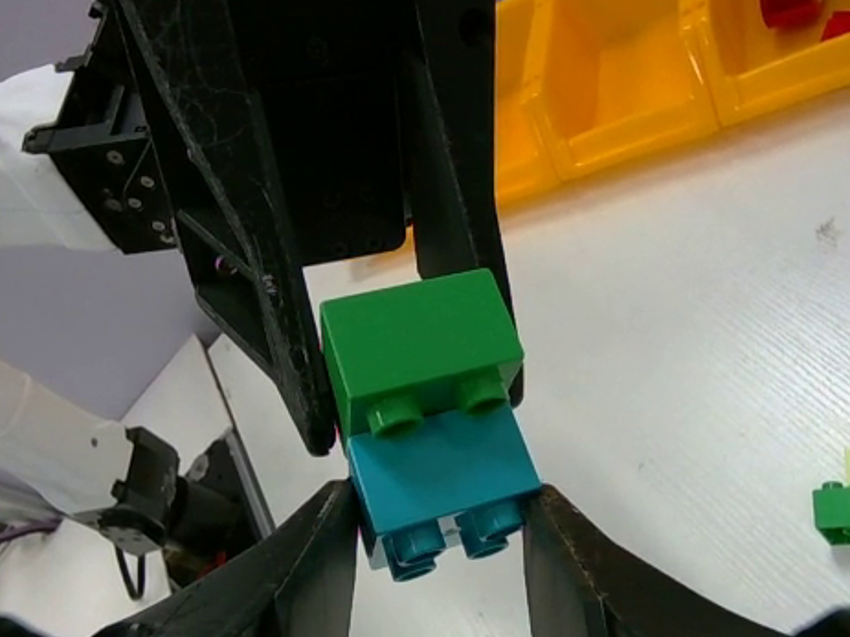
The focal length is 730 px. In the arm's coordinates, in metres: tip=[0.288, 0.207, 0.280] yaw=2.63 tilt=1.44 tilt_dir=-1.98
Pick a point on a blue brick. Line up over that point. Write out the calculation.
Blue brick: at (465, 470)
Spot straight below the gripper: (440, 496)
Gap right in the picture ~ 0.015 m
Gap up in the picture ~ -0.003 m
Picture right, in the arm's axes = (cos(yaw), sin(yaw)) = (cos(2.63), sin(2.63)) = (-0.872, 0.490)
Picture up, in the arm's axes = (-sin(yaw), cos(yaw)) = (-0.490, -0.872)
Move = gap right * picture right + gap up * picture up = 0.015 * (-0.872, 0.490) + (-0.003) * (-0.490, -0.872) = (-0.012, 0.010) m
Target = tip + move = (0.288, 0.207) + (-0.012, 0.010) = (0.276, 0.217) m
Distance to move = sqrt((-0.012)**2 + 0.010**2) = 0.016 m
Lined up already (within 0.02 m)? 0.016 < 0.02, so yes
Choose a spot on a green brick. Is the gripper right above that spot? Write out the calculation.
Green brick: at (428, 347)
Spot straight below the gripper: (440, 496)
Gap right in the picture ~ 0.019 m
Gap up in the picture ~ 0.013 m
Picture right, in the arm's axes = (cos(yaw), sin(yaw)) = (cos(2.63), sin(2.63)) = (-0.872, 0.490)
Picture up, in the arm's axes = (-sin(yaw), cos(yaw)) = (-0.490, -0.872)
Move = gap right * picture right + gap up * picture up = 0.019 * (-0.872, 0.490) + 0.013 * (-0.490, -0.872) = (-0.023, -0.002) m
Target = tip + move = (0.288, 0.207) + (-0.023, -0.002) = (0.265, 0.205) m
Distance to move = sqrt((-0.023)**2 + (-0.002)**2) = 0.023 m
Lined up (within 0.02 m)? 0.023 >= 0.02, so no
